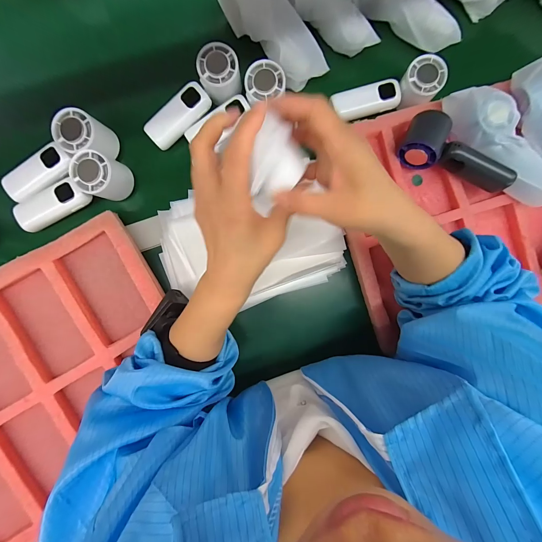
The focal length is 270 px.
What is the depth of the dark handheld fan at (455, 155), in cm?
38.0
